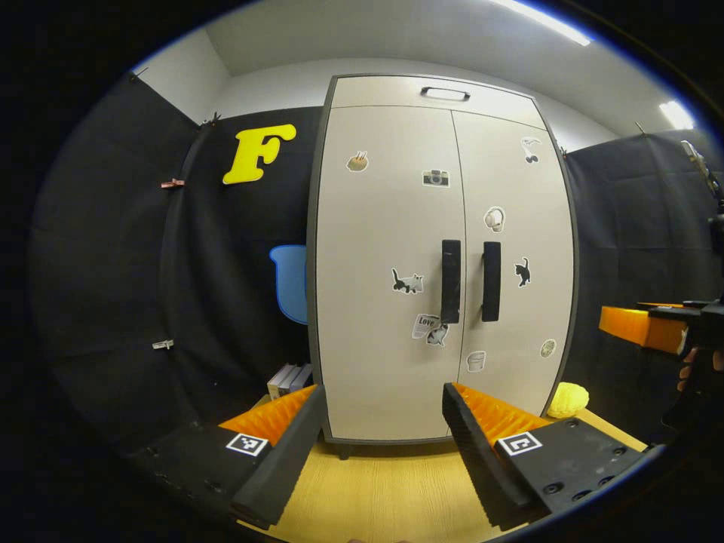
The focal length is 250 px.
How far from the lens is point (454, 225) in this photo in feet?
1.269

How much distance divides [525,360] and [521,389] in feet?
0.277

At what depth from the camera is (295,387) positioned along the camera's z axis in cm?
51.9

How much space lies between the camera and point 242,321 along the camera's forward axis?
0.818 metres

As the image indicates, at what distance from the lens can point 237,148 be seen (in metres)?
0.806

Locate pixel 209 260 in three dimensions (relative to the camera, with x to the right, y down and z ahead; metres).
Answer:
(-0.585, -0.049, 0.789)

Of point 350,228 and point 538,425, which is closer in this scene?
point 538,425

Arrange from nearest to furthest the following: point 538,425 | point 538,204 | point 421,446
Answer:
1. point 538,425
2. point 538,204
3. point 421,446

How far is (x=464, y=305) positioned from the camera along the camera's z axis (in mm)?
386

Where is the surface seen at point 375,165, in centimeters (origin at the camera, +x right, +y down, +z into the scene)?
(2.2, -21.8, 39.9)

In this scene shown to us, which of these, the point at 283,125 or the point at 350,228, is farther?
the point at 283,125

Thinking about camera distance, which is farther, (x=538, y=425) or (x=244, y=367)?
(x=244, y=367)

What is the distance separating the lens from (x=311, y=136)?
2.690 feet

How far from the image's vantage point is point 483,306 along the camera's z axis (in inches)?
13.73

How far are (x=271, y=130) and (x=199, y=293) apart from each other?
32.00 inches

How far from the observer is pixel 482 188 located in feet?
1.244

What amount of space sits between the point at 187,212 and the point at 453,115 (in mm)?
988

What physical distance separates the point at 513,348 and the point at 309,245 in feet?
1.451

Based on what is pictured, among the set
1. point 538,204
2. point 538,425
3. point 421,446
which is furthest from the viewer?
point 421,446

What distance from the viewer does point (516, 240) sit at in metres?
0.373

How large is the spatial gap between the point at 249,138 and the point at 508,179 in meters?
0.990

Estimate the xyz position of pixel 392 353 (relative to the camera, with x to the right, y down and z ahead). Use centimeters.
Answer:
(5.2, 16.5, 40.4)

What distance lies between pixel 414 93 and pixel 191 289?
3.392ft
